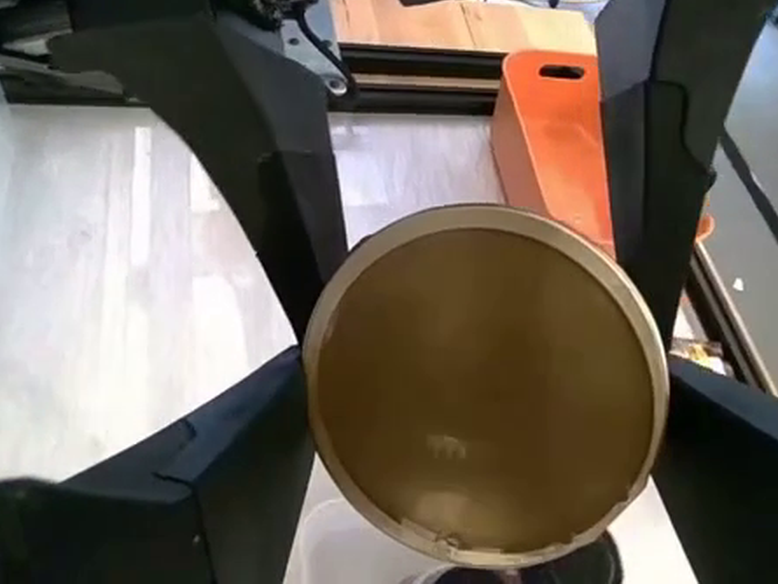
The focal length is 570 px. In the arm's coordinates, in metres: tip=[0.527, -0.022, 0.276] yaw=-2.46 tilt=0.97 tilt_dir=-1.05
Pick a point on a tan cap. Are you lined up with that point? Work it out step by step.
Tan cap: pixel (488, 383)
Spot straight below the gripper: (480, 366)
Offset right in the image ≈ -0.003 m
Offset up in the image ≈ -0.008 m
Image right, in the arm's axes = (cos(yaw), sin(yaw)) = (cos(-2.46), sin(-2.46)) = (-0.777, -0.630)
Image up, in the arm's axes = (-sin(yaw), cos(yaw)) = (0.630, -0.777)
Move = offset right × image right + offset up × image up = -0.003 × (-0.777, -0.630) + (-0.008) × (0.630, -0.777) = (-0.003, 0.008) m
Goal = tip + move = (0.527, -0.022) + (-0.003, 0.008) = (0.524, -0.014) m
Distance to move = √((-0.003)² + 0.008²) = 0.009 m
Lined up (within 0.02 m)? 0.009 < 0.02, so yes
